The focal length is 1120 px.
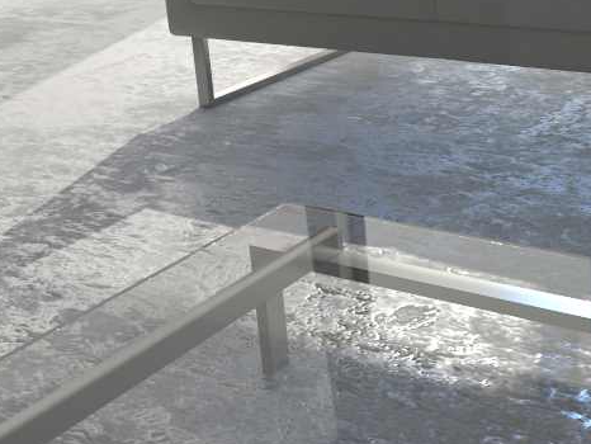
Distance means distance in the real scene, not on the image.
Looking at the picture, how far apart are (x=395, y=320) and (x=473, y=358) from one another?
0.32ft

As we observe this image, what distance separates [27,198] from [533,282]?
1.14 metres

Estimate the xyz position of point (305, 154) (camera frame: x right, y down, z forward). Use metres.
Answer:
(0.02, -0.12, 2.03)

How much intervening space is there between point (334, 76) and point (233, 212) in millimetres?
821

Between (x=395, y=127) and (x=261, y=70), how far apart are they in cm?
60

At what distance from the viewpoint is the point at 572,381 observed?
85 cm

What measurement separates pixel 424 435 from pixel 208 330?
26cm

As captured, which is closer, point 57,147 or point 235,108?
point 57,147

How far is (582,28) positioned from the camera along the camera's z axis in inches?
69.2

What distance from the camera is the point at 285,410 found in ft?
2.81

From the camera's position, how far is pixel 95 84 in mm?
2638

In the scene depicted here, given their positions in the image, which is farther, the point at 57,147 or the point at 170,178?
the point at 57,147

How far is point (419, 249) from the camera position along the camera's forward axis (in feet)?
3.64

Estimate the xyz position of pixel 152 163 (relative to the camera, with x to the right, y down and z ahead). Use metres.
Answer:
(-0.26, -0.11, 2.06)

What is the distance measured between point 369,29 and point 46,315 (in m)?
0.84

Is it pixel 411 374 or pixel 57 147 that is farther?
pixel 57 147

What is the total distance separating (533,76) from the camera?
2.38m

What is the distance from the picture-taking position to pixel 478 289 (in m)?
1.01

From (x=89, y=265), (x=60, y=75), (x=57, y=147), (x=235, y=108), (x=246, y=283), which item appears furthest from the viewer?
(x=60, y=75)

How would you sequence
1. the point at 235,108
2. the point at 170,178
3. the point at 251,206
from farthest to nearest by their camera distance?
the point at 235,108 > the point at 170,178 > the point at 251,206

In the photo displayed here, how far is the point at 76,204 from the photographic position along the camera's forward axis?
6.18 feet

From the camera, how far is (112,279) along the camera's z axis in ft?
5.21

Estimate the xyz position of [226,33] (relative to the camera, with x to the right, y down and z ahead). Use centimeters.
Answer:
(-14, -38, 225)
